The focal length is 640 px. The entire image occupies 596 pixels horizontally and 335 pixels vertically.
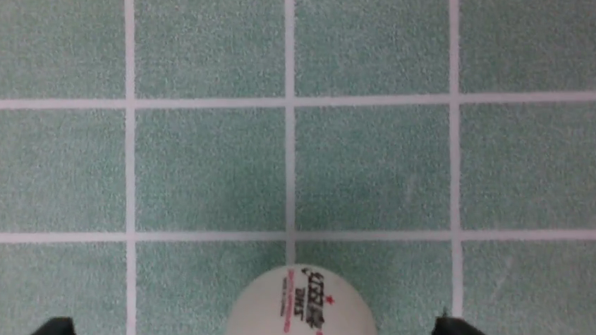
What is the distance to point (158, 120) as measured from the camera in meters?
0.19

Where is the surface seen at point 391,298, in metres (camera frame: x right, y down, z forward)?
(0.027, 0.039, 0.190)

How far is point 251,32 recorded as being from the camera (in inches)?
7.56

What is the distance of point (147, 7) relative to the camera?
190 mm

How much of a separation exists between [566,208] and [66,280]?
0.488ft

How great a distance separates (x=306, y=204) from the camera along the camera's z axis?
19.0 centimetres

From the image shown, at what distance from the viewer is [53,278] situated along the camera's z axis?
7.11 inches

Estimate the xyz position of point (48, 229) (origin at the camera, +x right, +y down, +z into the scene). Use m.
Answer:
(-0.073, 0.018, 0.182)

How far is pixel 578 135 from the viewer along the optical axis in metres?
0.20

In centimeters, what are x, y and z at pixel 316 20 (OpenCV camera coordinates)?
(0.5, -4.4, 19.4)

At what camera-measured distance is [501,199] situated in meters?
0.20

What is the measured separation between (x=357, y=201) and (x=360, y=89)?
33 millimetres

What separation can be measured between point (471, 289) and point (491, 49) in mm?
71

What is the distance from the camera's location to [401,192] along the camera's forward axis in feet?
0.63

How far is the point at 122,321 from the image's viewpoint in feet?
0.60

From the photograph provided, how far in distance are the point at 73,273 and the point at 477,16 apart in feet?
0.47

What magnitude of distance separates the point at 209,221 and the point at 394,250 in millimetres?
56

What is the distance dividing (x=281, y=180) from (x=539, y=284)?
0.08 meters
